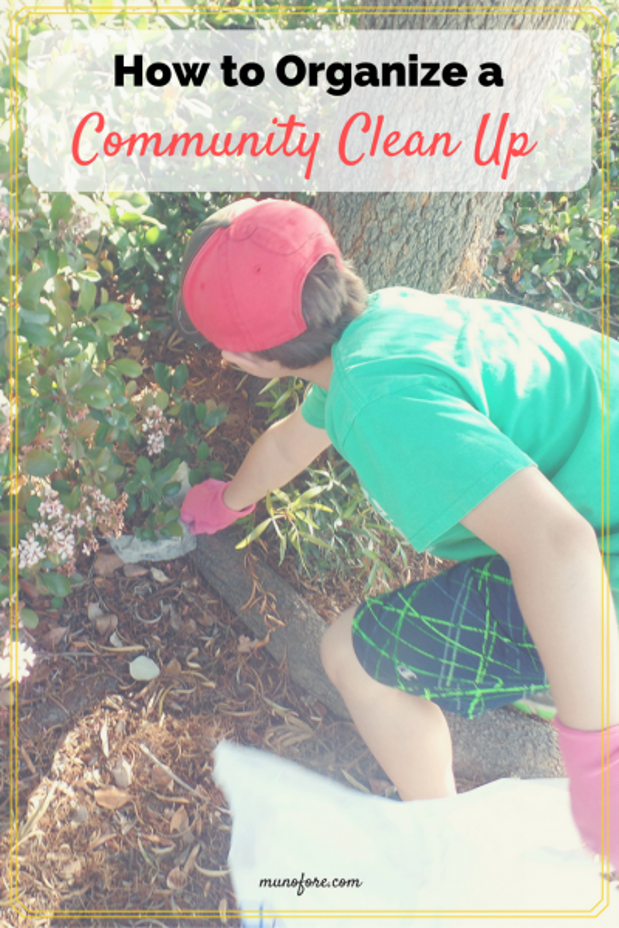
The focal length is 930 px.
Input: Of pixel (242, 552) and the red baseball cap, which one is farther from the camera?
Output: pixel (242, 552)
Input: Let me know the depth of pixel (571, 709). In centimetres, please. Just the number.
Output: 97.5
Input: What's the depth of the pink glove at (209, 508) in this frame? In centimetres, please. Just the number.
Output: 148.0
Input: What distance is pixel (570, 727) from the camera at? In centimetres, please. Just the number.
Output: 98.7
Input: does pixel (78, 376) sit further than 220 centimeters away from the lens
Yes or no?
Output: no
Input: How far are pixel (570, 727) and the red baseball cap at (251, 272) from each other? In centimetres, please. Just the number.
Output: 62.1
